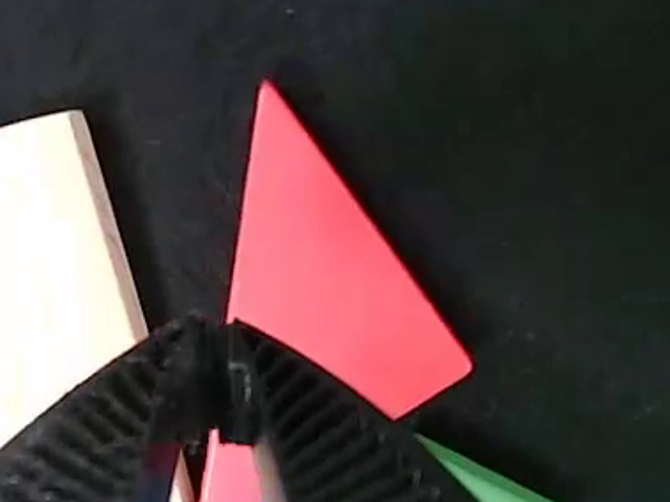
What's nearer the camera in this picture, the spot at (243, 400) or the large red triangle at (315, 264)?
the spot at (243, 400)
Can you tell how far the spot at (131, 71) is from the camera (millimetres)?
around 157 millimetres
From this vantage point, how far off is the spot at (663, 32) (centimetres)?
around 15.2 centimetres
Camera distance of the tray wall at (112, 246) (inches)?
around 6.4 inches
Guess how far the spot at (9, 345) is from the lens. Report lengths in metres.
around 0.170 metres
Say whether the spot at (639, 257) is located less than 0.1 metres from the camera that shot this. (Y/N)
N
